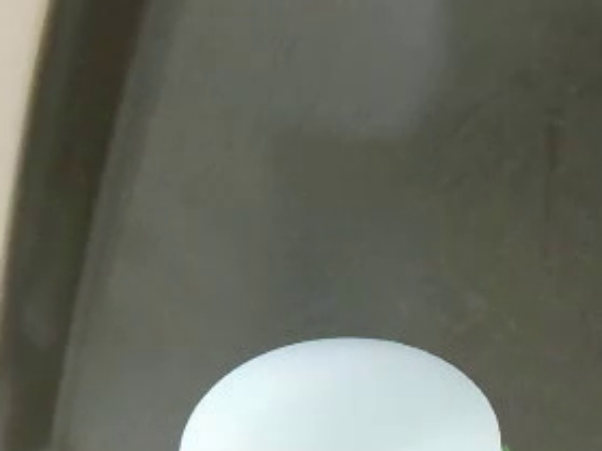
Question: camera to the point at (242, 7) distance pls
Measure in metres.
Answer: It's 0.215 metres away.

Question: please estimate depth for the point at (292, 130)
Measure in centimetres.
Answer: Looks like 22.5 centimetres.

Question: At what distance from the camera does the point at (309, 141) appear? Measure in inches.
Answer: The point at (309, 141) sits about 8.8 inches away.

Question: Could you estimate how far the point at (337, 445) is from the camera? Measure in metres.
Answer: It's roughly 0.119 metres from the lens.

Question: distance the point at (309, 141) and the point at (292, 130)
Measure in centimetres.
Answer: Approximately 0.6 centimetres.

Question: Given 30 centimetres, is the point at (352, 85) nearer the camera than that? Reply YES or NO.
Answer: YES

